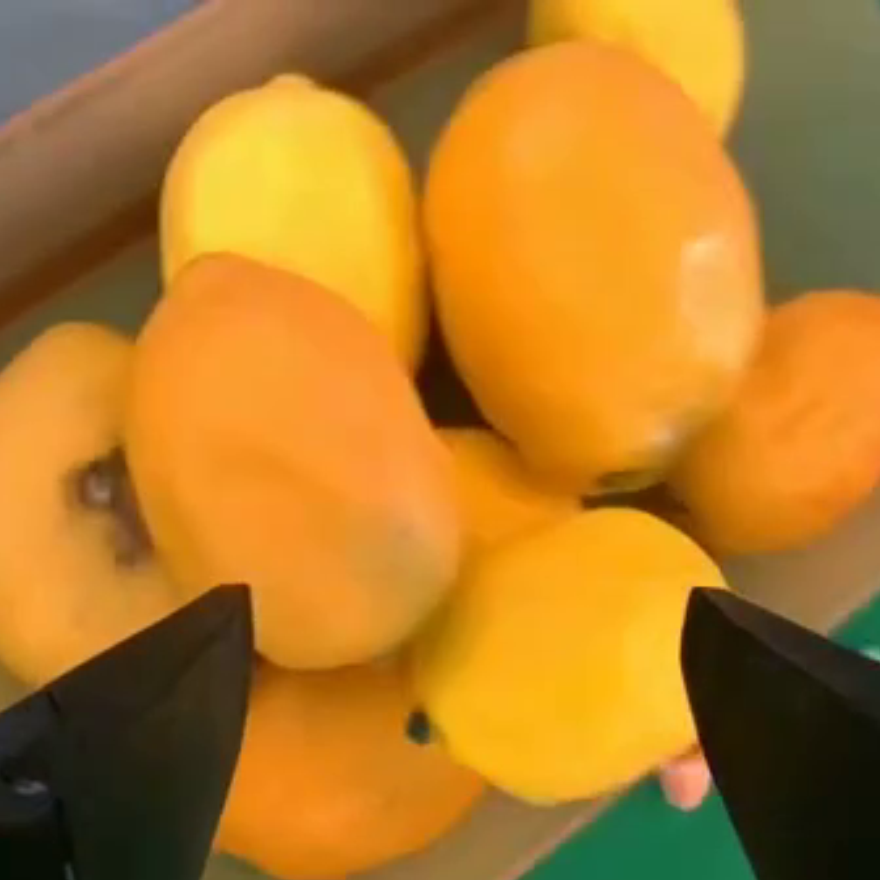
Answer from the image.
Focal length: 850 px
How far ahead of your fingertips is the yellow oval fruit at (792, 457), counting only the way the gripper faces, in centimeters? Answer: 9.4 cm.
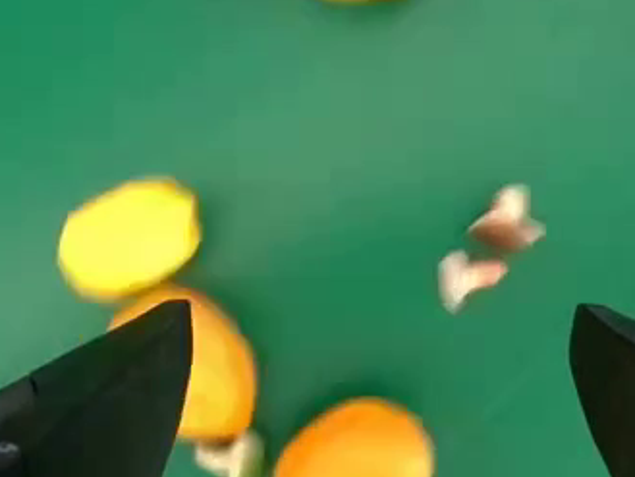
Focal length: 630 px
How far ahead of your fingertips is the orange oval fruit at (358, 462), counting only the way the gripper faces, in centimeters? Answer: 12.0 cm.
